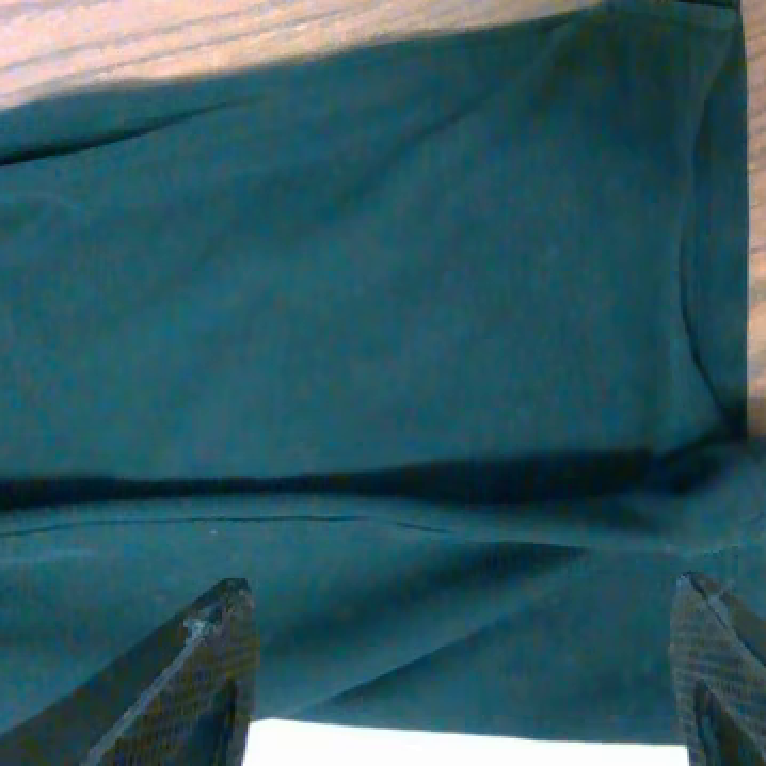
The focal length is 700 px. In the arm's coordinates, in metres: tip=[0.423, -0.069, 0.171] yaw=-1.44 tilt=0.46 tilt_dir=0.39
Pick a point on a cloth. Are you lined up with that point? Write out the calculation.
Cloth: at (282, 327)
Spot straight below the gripper: (518, 474)
Error right in the picture ≈ -0.096 m
Error up in the picture ≈ 0.058 m
Picture right, in the arm's axes = (cos(yaw), sin(yaw)) = (cos(-1.44), sin(-1.44)) = (0.130, -0.991)
Picture up, in the arm's axes = (-sin(yaw), cos(yaw)) = (0.991, 0.130)
Move = error right × picture right + error up × picture up = -0.096 × (0.130, -0.991) + 0.058 × (0.991, 0.130) = (0.045, 0.103) m
Goal = tip + move = (0.423, -0.069) + (0.045, 0.103) = (0.468, 0.034) m
Distance to move = √(0.045² + 0.103²) = 0.112 m
Lined up (within 0.02 m)? 0.112 ≥ 0.02, so no
